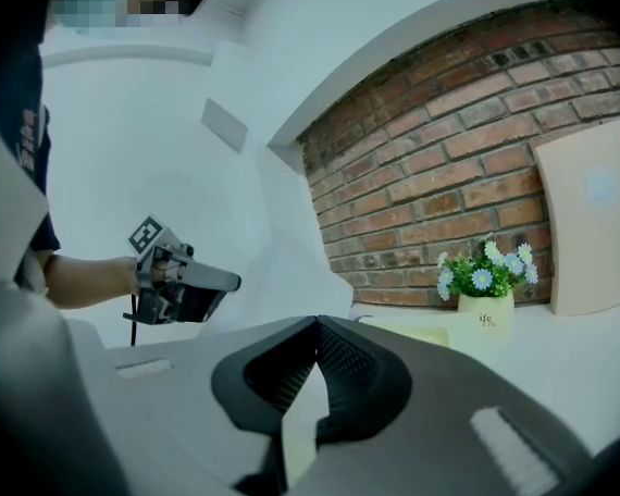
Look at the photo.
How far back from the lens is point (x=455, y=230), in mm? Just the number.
296
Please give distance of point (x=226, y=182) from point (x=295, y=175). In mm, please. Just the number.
270
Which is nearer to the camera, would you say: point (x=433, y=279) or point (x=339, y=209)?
point (x=433, y=279)
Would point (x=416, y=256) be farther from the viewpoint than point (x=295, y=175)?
no
